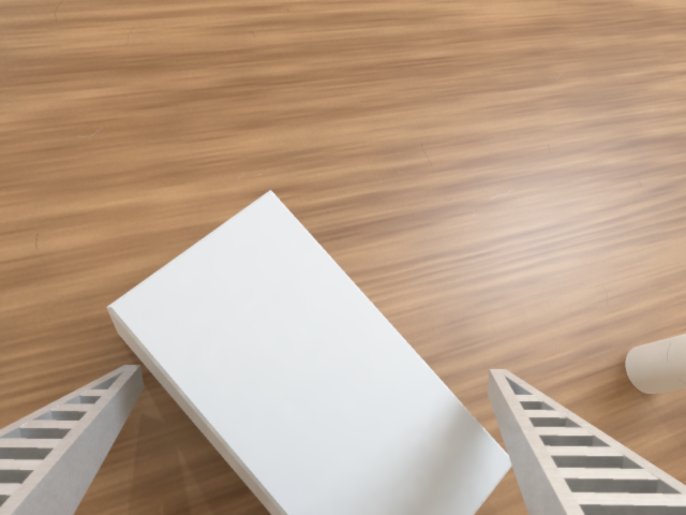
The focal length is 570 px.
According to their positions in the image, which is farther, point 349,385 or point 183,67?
point 183,67

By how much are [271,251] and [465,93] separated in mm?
117

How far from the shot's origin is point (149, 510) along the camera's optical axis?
0.146 metres

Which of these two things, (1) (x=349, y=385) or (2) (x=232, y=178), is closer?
(1) (x=349, y=385)

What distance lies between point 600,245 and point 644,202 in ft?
0.105

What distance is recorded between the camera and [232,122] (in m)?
0.189

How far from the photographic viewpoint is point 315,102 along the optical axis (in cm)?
20.0

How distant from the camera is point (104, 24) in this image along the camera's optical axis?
7.42 inches

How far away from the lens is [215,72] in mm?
194

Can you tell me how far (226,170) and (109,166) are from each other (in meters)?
0.035

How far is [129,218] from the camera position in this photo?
0.169m

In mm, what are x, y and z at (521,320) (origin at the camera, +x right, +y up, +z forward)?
(60, -21, 194)

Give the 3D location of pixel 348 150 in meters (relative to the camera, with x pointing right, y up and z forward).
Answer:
(0.002, 0.037, 0.198)

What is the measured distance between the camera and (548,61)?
0.238 m

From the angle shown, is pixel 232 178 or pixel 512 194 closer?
pixel 232 178

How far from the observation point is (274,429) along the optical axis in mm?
132

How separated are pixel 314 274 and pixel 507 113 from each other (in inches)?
4.75
